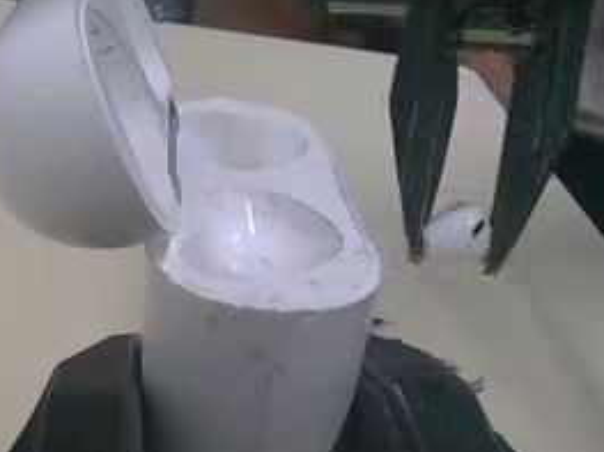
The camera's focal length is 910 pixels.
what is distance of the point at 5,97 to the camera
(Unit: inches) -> The camera sees the point at 5,97 at a depth of 2.8 in.
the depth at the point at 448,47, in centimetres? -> The point at 448,47 lies at roughly 24.0 cm from the camera.
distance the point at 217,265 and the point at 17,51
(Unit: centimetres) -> The point at 217,265 and the point at 17,51 are 2.4 cm apart.
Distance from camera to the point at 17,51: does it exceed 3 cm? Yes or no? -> yes
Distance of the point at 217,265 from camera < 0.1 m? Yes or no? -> yes
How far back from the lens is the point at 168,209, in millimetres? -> Relative to the camera, the point at 168,209 sits at a depth of 77 mm.
